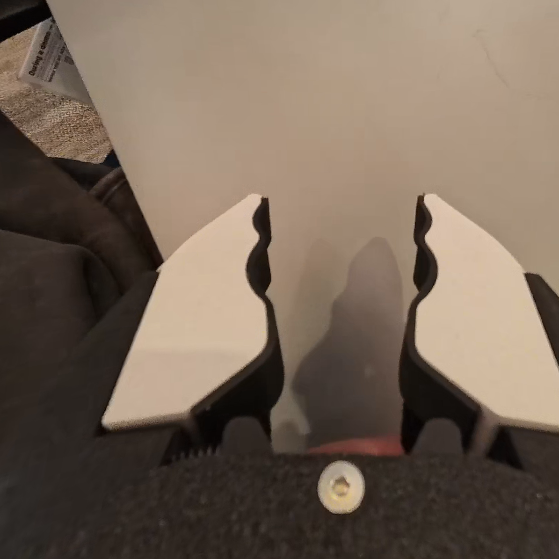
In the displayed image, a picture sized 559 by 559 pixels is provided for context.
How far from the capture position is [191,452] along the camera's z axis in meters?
0.07

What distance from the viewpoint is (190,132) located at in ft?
0.70

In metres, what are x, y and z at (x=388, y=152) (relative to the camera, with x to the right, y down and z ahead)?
(0.057, -0.066, 0.180)

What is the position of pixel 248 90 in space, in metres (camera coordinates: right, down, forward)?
(-0.016, -0.111, 0.212)

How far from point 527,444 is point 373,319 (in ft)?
0.35

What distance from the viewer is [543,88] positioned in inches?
6.60

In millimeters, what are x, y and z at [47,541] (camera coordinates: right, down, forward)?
(-28, 32, 59)

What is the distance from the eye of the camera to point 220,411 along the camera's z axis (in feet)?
0.23

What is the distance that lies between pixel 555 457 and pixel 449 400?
0.056ft

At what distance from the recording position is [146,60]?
0.24 metres

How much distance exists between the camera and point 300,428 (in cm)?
15.8

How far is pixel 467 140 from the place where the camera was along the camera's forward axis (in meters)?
0.17

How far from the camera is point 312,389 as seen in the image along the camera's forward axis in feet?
0.53

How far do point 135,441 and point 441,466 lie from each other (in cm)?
4.6

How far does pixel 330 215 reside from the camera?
179 millimetres

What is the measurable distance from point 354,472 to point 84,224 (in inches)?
9.62
